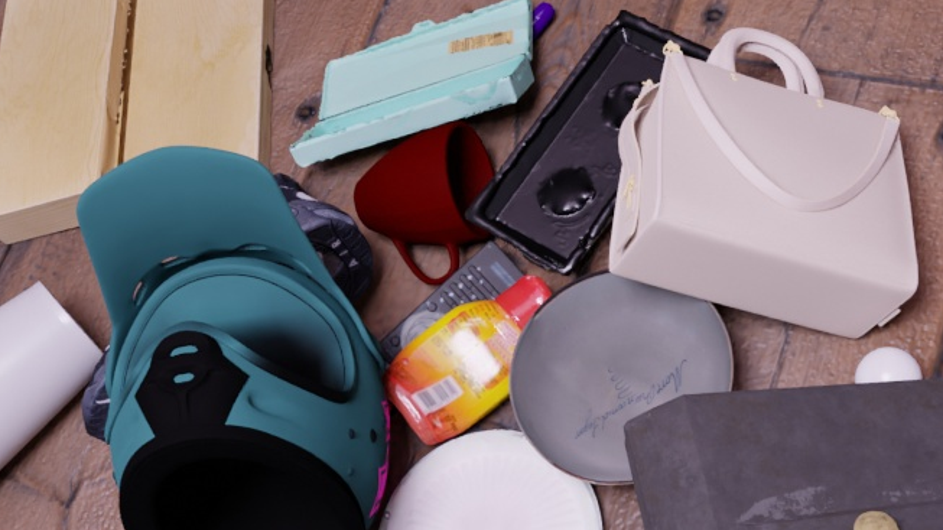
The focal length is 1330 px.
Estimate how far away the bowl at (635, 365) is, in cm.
86.9
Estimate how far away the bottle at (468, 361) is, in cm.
91.3
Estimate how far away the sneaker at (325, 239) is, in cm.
99.1
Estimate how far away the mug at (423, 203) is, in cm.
96.7
